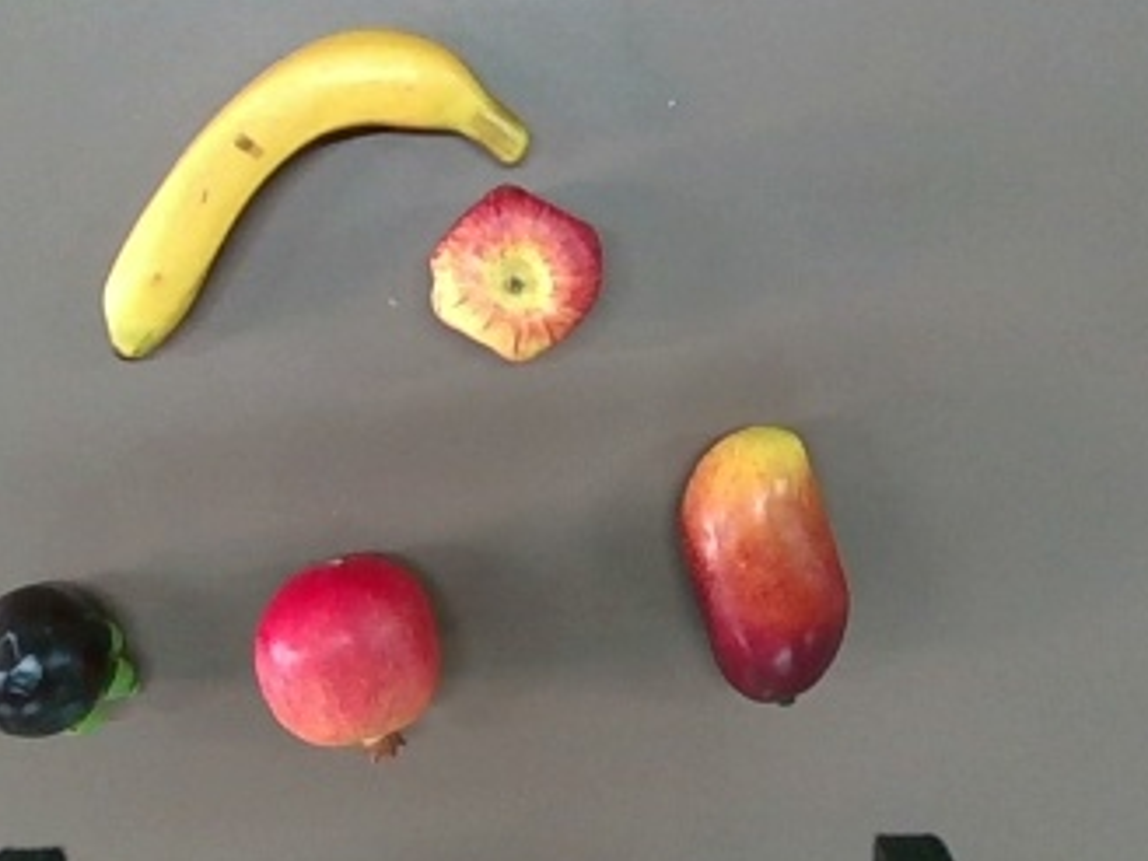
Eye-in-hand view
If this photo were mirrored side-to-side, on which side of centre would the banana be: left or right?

right

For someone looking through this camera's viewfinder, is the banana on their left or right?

left

